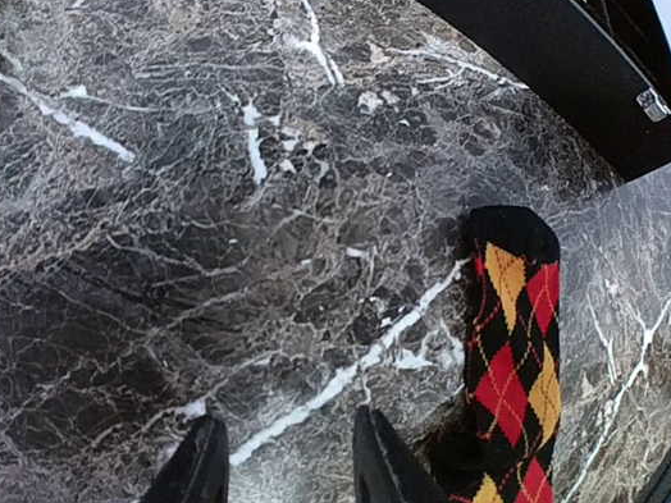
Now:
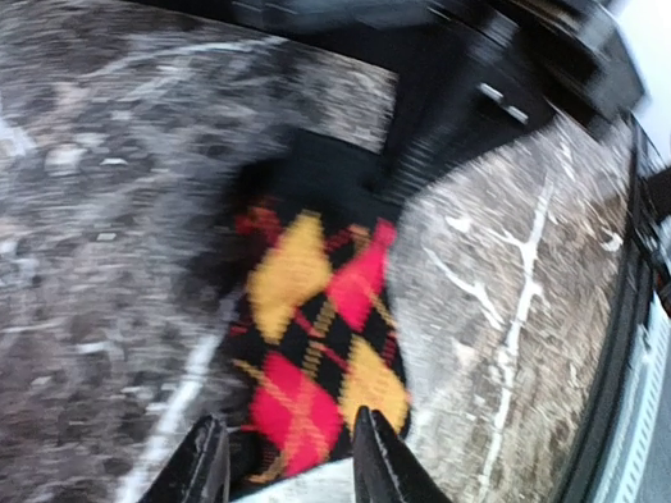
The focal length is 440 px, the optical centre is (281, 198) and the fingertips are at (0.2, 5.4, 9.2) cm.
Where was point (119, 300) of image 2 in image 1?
[384, 225]
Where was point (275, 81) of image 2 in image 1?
[517, 116]
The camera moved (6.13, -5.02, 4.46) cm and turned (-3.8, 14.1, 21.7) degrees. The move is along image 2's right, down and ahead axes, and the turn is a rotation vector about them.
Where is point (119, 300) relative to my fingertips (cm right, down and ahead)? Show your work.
In image 1: (384, 225)
Lens distortion: too large to triangulate
Depth by eye ≈ 16.3 cm
Right of the camera ≈ -6.4 cm
Down from the camera ≈ 4.0 cm
Offset = (right, down, depth) − fingertips = (-6.4, 4.0, 16.3) − (0.2, 5.4, 9.2) = (-6.6, -1.4, 7.1) cm
Would the fingertips close on that exact spot? no
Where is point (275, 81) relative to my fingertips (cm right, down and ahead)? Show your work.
In image 1: (517, 116)
Lens distortion: too large to triangulate
Depth by eye ≈ 24.5 cm
Right of the camera ≈ -0.3 cm
Down from the camera ≈ -6.7 cm
Offset = (right, down, depth) − fingertips = (-0.3, -6.7, 24.5) − (0.2, 5.4, 9.2) = (-0.5, -12.1, 15.3) cm
Would the fingertips close on that exact spot? no
